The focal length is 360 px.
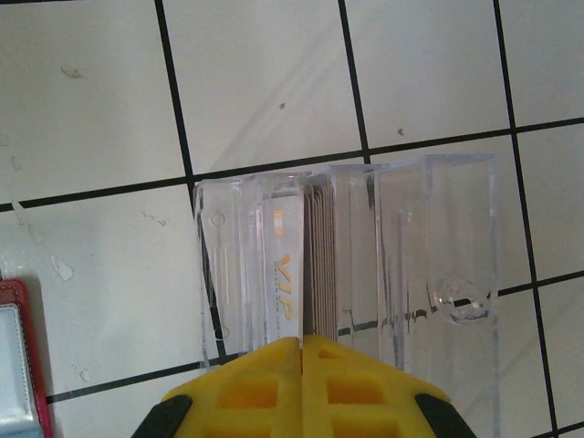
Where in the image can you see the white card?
(287,274)

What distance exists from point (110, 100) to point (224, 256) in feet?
0.33

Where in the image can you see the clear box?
[411,246]

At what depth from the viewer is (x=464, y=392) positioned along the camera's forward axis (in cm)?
22.2

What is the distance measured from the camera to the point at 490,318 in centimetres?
22.4

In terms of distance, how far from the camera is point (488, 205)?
0.731ft

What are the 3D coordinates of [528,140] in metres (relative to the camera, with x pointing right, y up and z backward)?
(0.151, 0.052, -0.227)

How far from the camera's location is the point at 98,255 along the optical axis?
0.605 ft

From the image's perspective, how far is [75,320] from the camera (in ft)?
0.60

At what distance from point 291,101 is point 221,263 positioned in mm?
97

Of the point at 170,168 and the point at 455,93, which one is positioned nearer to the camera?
the point at 170,168

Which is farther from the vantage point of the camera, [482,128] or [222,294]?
[482,128]

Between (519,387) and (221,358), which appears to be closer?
(221,358)

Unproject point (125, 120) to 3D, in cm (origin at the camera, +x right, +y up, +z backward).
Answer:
(-8.6, 5.3, -18.5)

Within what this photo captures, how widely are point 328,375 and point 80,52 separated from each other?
197mm

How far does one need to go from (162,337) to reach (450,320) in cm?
16.8

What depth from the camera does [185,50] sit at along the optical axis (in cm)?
18.9

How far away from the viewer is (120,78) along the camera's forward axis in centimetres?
18.4

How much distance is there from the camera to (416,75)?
21.2 centimetres
